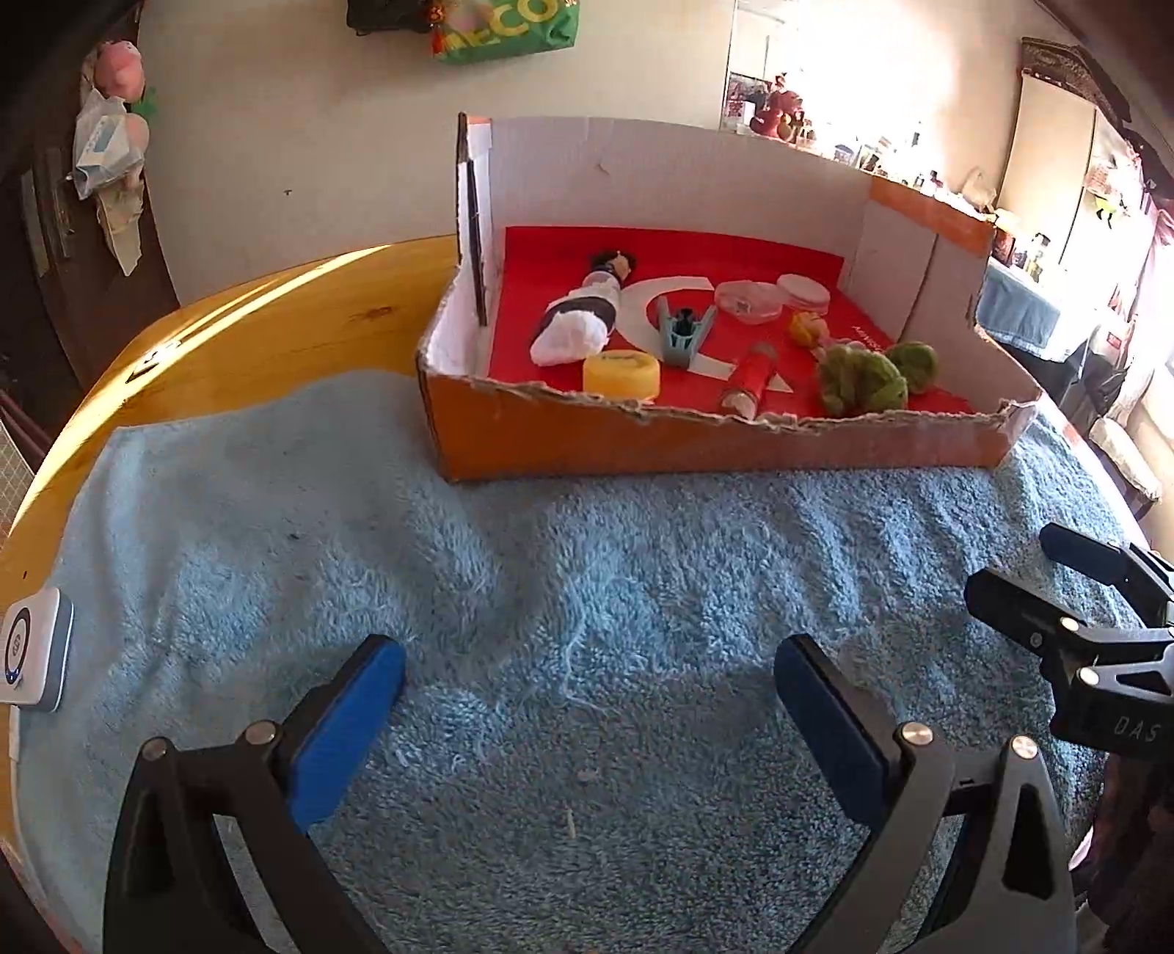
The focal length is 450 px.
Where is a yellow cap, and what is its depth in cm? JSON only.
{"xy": [621, 376], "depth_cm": 15.5}
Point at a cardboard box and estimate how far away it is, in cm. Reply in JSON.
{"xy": [915, 256], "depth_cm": 20.1}
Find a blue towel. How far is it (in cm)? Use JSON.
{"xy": [593, 634], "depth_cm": 11.4}
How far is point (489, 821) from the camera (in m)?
0.084
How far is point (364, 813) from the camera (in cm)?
8.1
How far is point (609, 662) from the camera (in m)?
0.110
